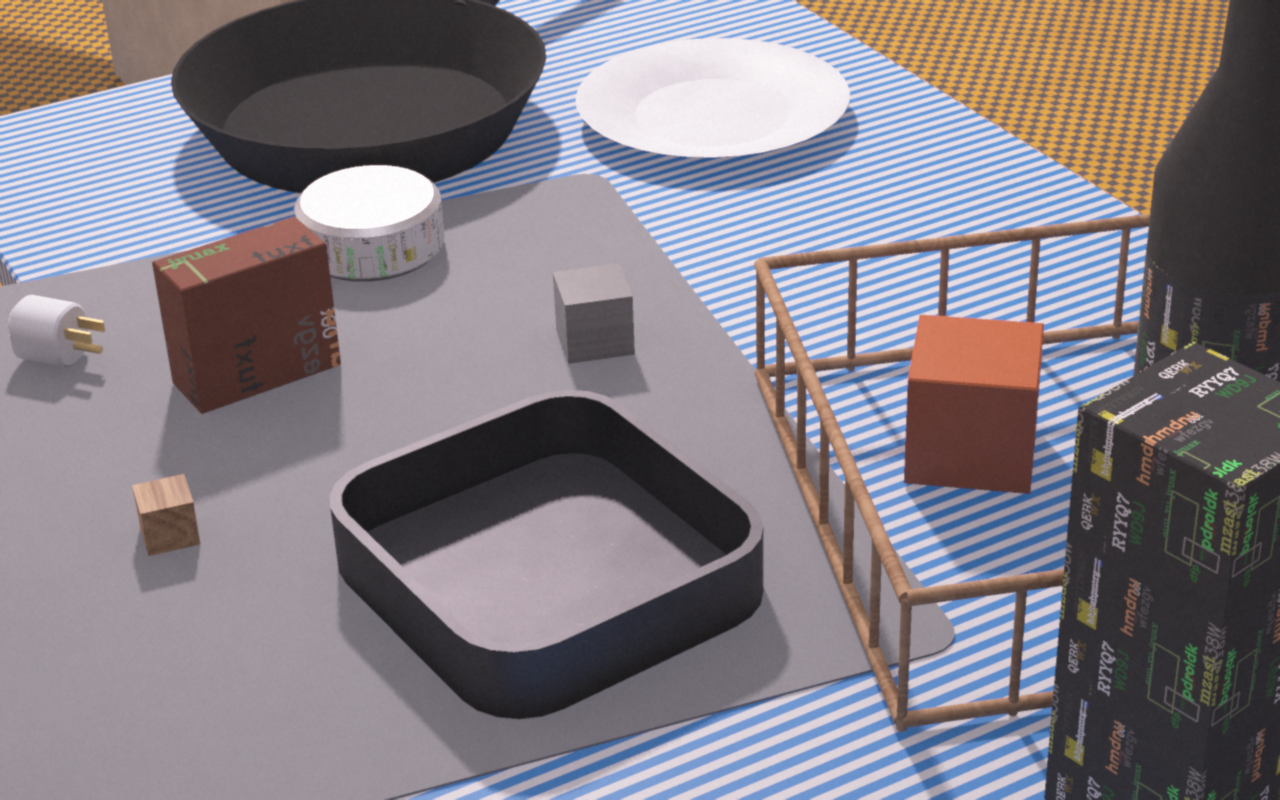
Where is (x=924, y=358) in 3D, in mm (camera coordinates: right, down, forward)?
(138, -20, 1098)

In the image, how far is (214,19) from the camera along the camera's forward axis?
260.4cm

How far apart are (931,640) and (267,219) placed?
21.67 inches

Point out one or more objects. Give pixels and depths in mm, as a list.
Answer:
- cube (166, 514): 1079 mm

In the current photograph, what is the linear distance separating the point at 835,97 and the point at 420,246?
1.031ft

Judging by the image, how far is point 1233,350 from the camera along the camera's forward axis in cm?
98.3

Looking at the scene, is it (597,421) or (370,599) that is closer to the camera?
(370,599)

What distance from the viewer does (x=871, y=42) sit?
122.70 inches

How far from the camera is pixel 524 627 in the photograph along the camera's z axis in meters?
1.028

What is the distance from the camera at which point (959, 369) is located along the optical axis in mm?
1089

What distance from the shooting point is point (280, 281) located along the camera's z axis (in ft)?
3.873

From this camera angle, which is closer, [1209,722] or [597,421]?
[1209,722]

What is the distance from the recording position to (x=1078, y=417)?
82.6cm

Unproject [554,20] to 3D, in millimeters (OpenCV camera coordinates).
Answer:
(-61, -270, 1611)

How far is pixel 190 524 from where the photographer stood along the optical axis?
1.086m

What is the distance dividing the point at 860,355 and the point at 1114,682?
1.206 ft

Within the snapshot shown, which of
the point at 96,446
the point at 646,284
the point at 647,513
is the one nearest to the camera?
the point at 647,513

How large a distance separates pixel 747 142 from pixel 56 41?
6.630 ft
